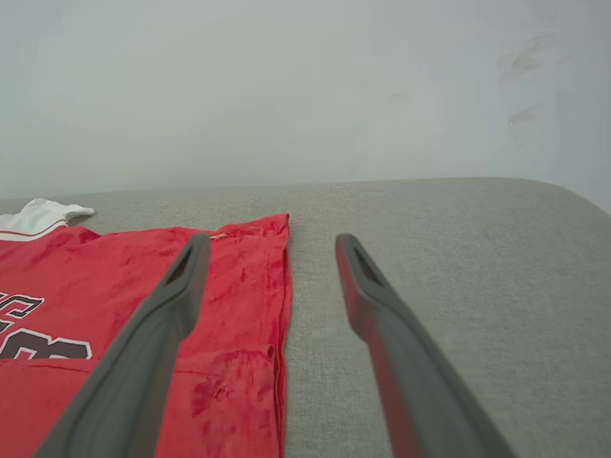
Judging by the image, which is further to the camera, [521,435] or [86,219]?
[86,219]

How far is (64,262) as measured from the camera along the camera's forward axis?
0.971 feet

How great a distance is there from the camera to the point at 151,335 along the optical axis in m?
0.067

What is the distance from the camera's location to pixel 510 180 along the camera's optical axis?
0.447 metres

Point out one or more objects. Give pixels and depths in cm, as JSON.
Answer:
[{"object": "pale wall", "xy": [243, 80], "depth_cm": 51.7}]

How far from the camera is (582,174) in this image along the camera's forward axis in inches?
24.18

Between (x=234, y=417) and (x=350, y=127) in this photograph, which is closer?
(x=234, y=417)

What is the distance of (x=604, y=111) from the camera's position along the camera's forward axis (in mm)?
547

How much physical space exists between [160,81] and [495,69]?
1.777ft

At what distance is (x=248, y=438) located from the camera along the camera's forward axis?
0.176m

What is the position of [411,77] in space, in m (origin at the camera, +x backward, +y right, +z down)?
(-0.519, 0.167, -0.241)

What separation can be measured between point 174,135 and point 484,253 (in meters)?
0.527

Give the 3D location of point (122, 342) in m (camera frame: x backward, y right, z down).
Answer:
(-0.064, -0.040, 0.025)

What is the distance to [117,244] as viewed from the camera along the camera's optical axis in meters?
0.314

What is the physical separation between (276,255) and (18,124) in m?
0.655

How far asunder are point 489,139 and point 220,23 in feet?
1.601

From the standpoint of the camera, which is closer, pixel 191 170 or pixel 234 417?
pixel 234 417

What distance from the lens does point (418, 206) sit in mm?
374
